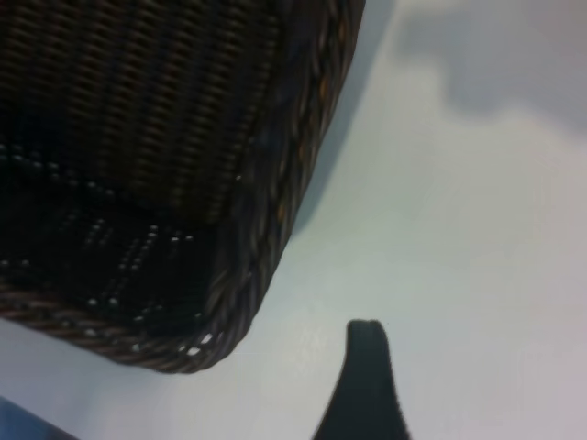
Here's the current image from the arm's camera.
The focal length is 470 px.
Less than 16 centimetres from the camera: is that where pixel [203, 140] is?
no
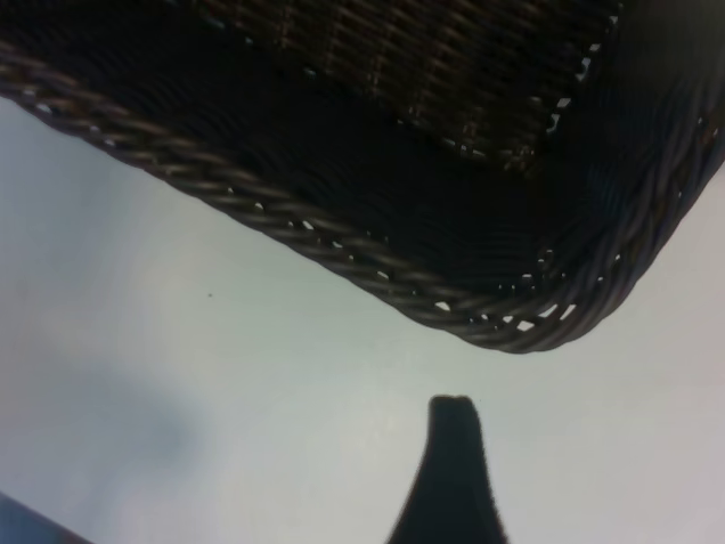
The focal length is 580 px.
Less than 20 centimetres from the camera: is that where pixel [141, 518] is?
no
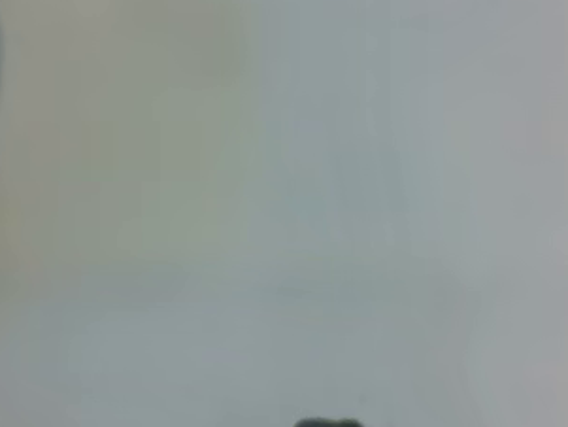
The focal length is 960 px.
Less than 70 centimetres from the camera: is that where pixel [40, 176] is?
yes
